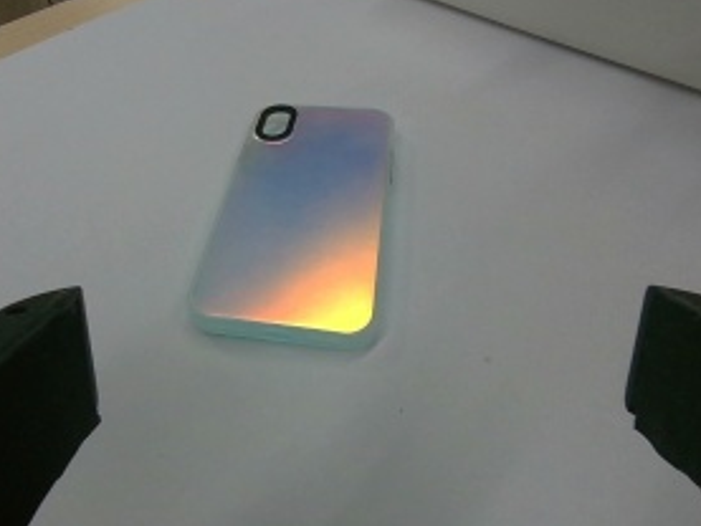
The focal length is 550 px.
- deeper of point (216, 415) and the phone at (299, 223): The phone at (299, 223)
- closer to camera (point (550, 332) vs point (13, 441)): Point (13, 441)
